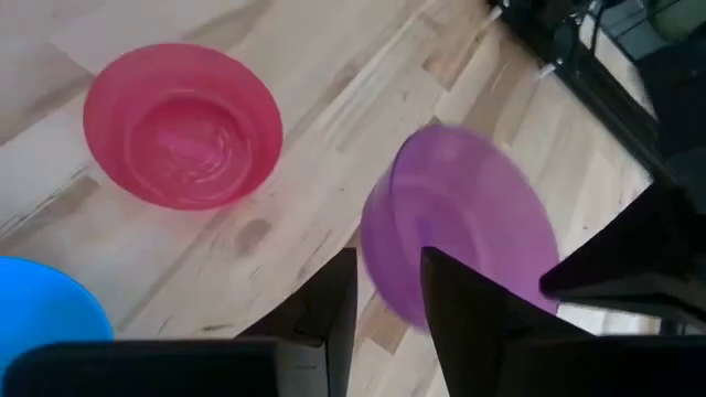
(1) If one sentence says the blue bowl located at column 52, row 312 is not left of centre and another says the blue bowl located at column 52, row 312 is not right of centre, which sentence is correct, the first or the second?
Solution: the second
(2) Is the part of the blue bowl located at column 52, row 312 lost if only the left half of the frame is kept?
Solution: no
